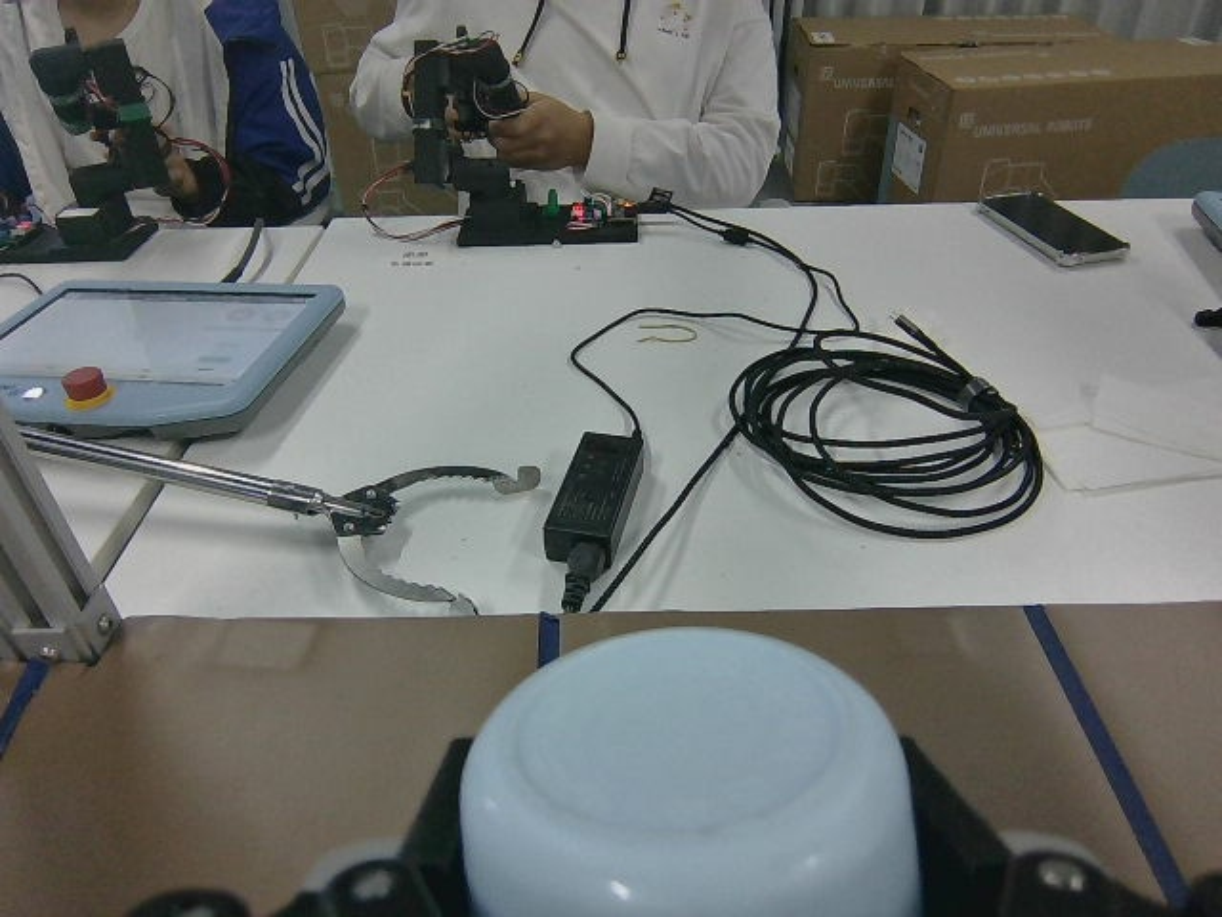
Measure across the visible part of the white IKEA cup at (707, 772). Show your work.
Physical size ≈ 5.8 cm
Edges: (464, 772), (905, 772)
Size in the image = 905 − 464 = 441 px
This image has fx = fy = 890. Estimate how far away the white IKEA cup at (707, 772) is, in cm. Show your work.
Distance = focal length × physical size / size in the image = 890 × 5.8 / 441 = 11.7 cm
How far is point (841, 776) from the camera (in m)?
0.108
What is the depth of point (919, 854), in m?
0.126
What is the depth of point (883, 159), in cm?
277.3
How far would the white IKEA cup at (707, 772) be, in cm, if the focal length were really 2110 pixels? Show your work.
Distance = focal length × physical size / size in the image = 2110 × 5.8 / 441 = 27.8 cm
